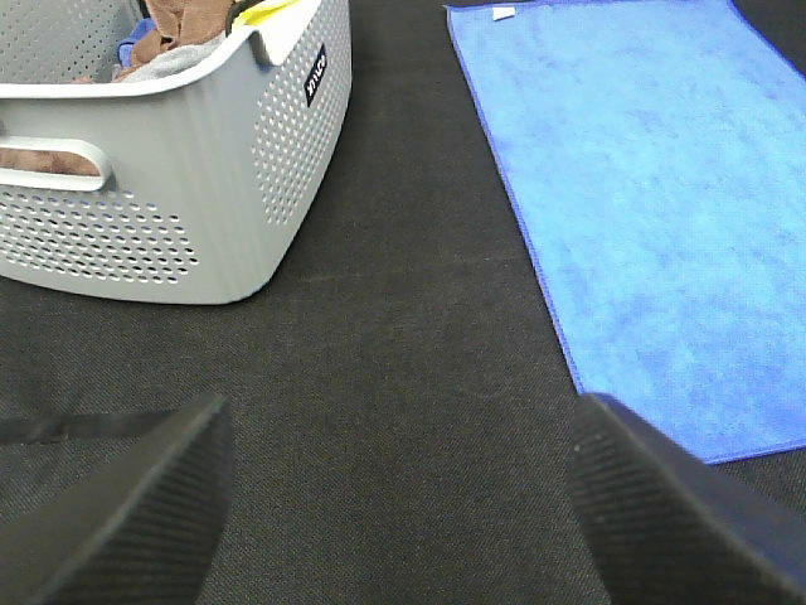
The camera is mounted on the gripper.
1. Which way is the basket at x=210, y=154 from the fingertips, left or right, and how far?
Left: 10.2 centimetres
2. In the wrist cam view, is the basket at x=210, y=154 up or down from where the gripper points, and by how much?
Up: 1.2 centimetres
